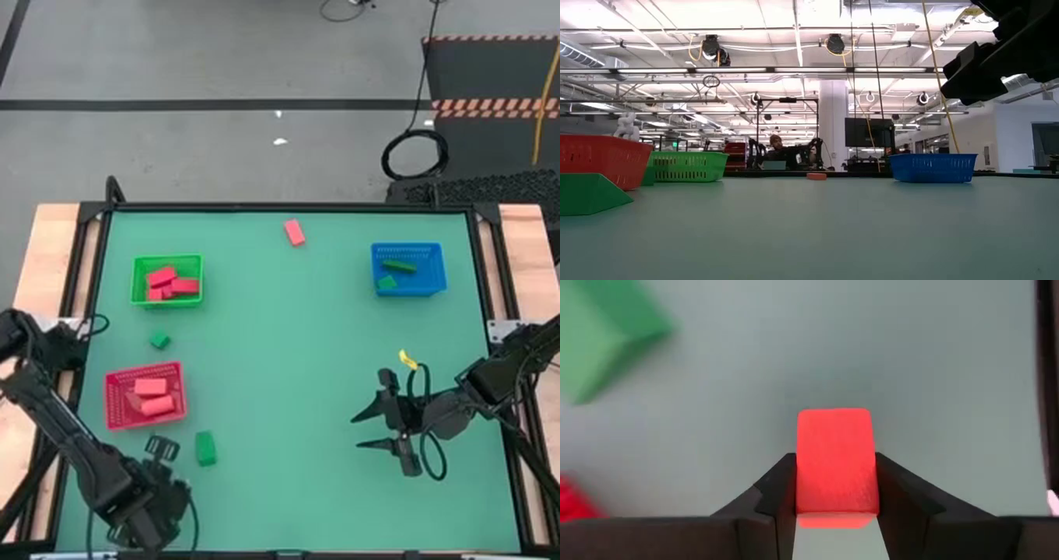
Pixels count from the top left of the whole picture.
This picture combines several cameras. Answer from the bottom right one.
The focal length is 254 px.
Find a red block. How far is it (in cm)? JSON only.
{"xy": [834, 462], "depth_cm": 9.5}
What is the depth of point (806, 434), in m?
0.10
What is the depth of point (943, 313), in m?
0.11
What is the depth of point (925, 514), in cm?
6.0
